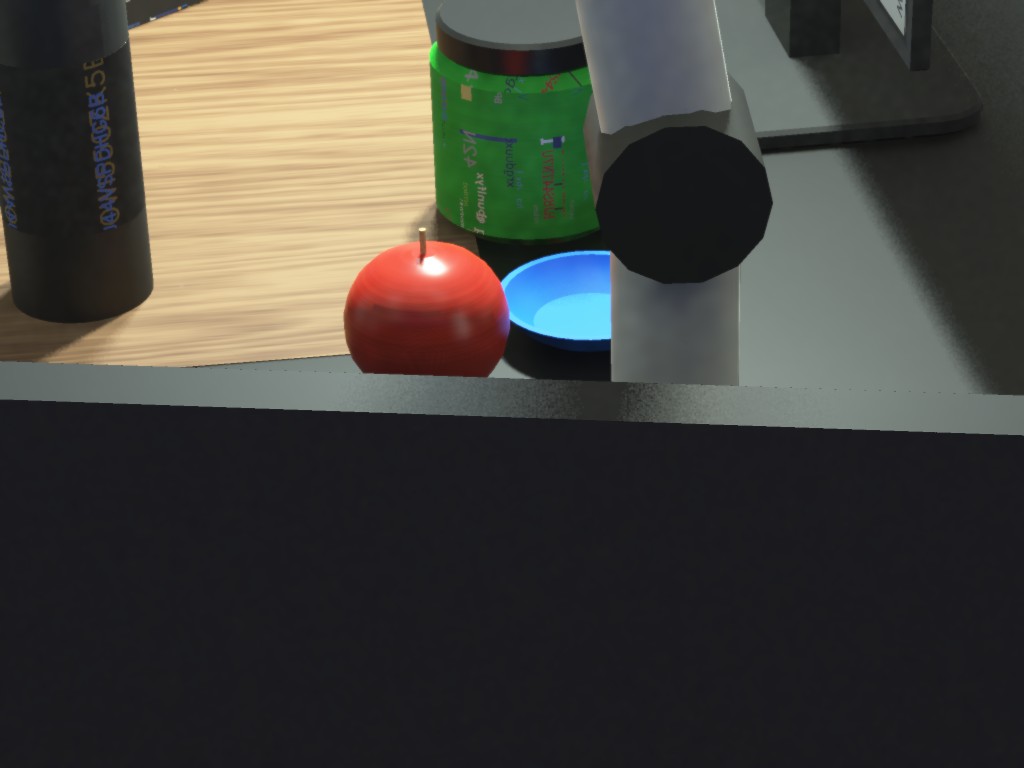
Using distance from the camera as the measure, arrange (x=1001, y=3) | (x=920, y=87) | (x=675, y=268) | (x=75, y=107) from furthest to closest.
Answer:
(x=1001, y=3) → (x=920, y=87) → (x=75, y=107) → (x=675, y=268)

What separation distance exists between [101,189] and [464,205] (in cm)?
16.4

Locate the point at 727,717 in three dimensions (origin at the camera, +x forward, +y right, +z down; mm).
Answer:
(773, 58, 90)

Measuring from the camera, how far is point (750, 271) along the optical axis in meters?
1.225

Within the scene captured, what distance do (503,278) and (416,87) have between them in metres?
0.207

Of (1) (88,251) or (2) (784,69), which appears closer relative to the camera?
(1) (88,251)

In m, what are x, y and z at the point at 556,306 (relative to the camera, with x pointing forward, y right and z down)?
(1.194, 0.018, -0.032)

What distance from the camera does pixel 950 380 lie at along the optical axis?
1139mm

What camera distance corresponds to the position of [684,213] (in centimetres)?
96.8

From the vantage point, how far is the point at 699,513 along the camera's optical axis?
742mm

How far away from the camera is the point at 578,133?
1223mm

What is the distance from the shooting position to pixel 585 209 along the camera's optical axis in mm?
1243

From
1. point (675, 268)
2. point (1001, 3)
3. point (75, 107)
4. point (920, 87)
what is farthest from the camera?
point (1001, 3)

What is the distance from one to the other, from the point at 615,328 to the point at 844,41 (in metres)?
0.439

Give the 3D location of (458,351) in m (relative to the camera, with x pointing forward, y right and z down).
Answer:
(1.104, -0.021, -0.012)

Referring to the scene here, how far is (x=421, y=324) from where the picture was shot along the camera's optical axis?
1.099 metres

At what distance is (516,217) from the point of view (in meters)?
1.238

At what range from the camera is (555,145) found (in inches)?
48.11

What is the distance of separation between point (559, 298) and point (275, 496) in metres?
0.458

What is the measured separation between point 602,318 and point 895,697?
0.440m

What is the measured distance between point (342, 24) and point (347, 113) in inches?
4.37

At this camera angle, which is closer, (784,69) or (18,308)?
(18,308)
